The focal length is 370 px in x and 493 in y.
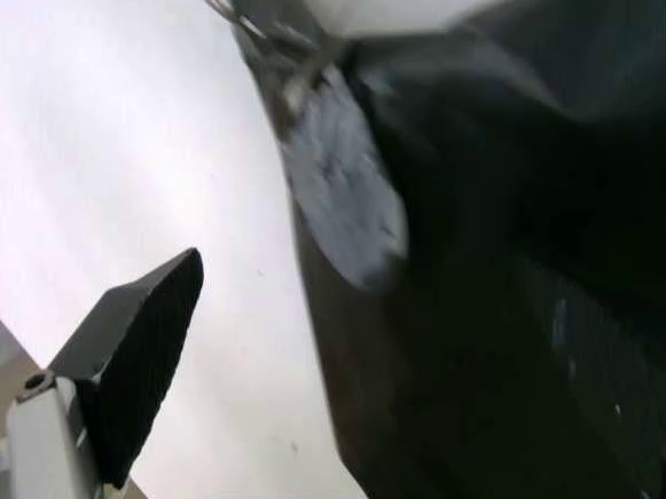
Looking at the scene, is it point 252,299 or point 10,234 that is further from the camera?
point 10,234

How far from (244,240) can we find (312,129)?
0.459 ft

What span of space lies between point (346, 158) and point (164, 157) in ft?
0.620

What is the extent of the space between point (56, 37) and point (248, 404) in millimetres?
284

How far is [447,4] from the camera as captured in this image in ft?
0.505

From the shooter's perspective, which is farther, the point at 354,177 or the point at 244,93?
the point at 244,93

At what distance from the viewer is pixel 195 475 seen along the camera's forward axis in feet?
1.727

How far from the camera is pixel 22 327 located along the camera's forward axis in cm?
61.6

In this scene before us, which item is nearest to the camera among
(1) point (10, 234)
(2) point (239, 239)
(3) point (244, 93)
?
(3) point (244, 93)

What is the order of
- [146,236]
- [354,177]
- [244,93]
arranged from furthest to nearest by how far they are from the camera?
[146,236] → [244,93] → [354,177]

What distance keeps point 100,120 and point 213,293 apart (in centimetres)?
13.8

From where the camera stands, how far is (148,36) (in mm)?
233

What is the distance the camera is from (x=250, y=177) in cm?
24.3

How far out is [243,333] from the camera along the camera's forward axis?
320 millimetres

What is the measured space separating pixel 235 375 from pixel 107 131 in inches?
7.74

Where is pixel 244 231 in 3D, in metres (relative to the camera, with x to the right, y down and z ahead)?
(-0.064, -0.010, 0.266)

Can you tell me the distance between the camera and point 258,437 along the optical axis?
15.21 inches

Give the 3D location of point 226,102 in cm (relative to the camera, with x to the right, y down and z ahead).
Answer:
(-6.6, -6.8, 22.7)

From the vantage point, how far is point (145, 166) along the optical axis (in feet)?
0.952

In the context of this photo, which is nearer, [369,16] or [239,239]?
[369,16]

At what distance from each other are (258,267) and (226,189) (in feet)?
0.160

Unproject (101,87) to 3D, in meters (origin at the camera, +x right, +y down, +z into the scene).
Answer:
(-0.176, -0.092, 0.274)

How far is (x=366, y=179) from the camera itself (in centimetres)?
14.0
